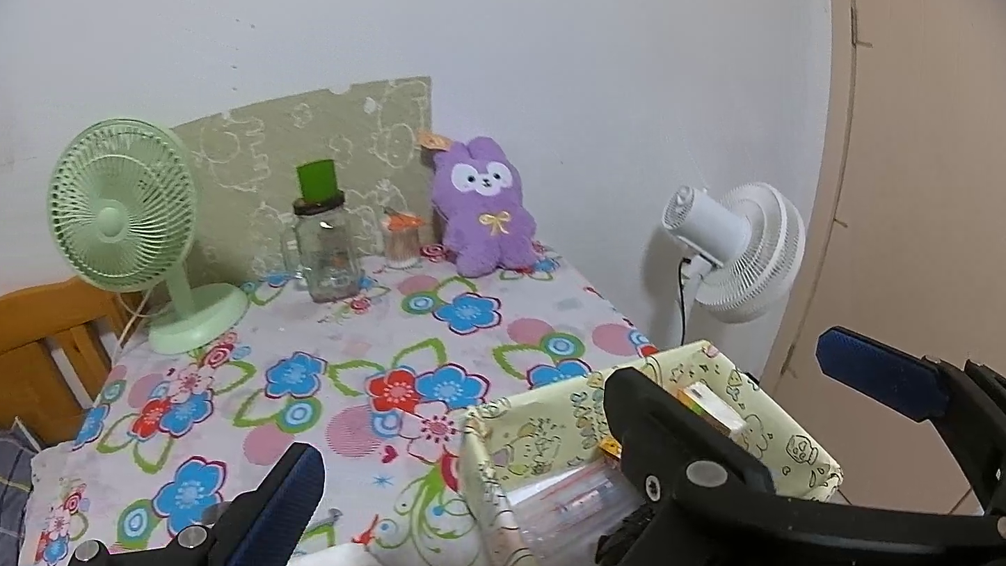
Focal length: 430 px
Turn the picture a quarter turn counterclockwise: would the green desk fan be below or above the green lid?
Below.

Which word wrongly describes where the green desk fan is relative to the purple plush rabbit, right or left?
Right.

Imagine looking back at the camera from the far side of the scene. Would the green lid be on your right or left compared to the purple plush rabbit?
Right.

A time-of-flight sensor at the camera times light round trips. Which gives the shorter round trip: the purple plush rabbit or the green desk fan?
The green desk fan.

